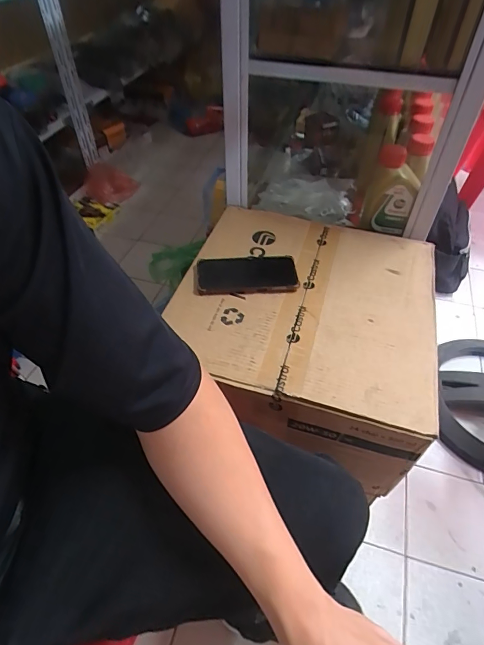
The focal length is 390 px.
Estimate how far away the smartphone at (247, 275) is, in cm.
64.5
